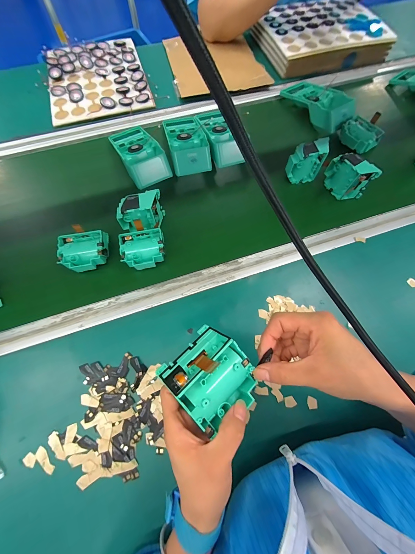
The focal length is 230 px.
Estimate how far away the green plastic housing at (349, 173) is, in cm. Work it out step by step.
Edge pixels: (365, 159), (332, 195)
True size ≈ 9.8 cm
Size in the image = √((365 − 332)² + (195 − 159)²) = 49 px
Distance = focal length × true size ÷ size in the image = 230 × 9.8 ÷ 49 = 46.0 cm
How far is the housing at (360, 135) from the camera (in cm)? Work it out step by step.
Edge pixels: (342, 124), (376, 145)
True size ≈ 9.2 cm
Size in the image = √((376 − 342)² + (145 − 124)²) = 40 px
Distance = focal length × true size ÷ size in the image = 230 × 9.2 ÷ 40 = 52.9 cm
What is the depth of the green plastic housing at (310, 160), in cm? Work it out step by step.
Edge pixels: (319, 138), (293, 184)
True size ≈ 10.7 cm
Size in the image = √((319 − 293)² + (184 − 138)²) = 53 px
Distance = focal length × true size ÷ size in the image = 230 × 10.7 ÷ 53 = 46.4 cm
